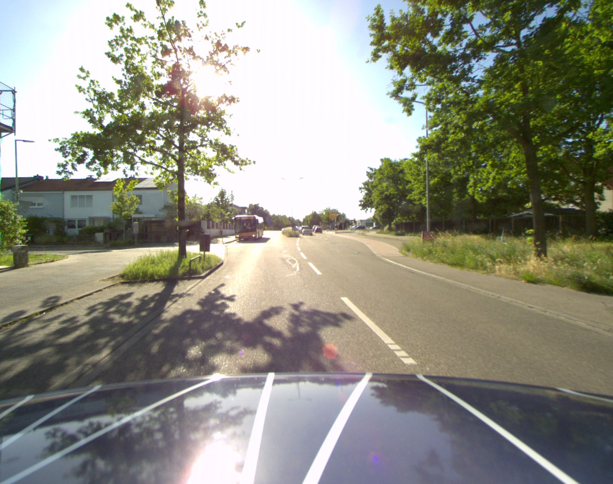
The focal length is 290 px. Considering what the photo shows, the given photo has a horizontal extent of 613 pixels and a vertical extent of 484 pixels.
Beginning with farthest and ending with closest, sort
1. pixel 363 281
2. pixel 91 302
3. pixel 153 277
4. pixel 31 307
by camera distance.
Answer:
pixel 363 281 → pixel 153 277 → pixel 91 302 → pixel 31 307

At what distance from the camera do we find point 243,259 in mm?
14459

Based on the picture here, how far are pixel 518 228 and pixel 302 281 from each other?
24.3 meters

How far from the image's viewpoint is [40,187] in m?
31.3

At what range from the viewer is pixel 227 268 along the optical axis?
37.9 feet

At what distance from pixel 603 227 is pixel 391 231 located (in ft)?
109

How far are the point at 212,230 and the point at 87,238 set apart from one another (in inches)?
537

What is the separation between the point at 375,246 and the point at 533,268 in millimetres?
16698

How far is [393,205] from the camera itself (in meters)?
40.5

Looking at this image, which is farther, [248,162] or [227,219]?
[227,219]

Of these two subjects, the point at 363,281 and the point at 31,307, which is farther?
the point at 363,281

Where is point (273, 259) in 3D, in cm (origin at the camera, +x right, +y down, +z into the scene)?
(-186, 89, 1512)

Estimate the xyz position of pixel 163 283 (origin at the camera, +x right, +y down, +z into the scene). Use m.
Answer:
(-4.15, 1.19, 7.91)

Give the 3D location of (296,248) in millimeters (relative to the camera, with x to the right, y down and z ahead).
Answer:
(-900, 463, 21870)

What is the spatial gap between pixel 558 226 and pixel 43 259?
31.9 m

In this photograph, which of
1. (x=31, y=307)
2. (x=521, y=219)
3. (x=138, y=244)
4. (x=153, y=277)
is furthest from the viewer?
(x=521, y=219)

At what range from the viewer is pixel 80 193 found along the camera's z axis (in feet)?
102

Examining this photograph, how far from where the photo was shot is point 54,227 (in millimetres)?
27498

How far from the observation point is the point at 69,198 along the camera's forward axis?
30.8 m

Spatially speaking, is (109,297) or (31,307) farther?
(109,297)

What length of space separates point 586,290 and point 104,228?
3448cm

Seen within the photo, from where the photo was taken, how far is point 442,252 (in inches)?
553

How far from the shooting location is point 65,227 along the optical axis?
3097 cm
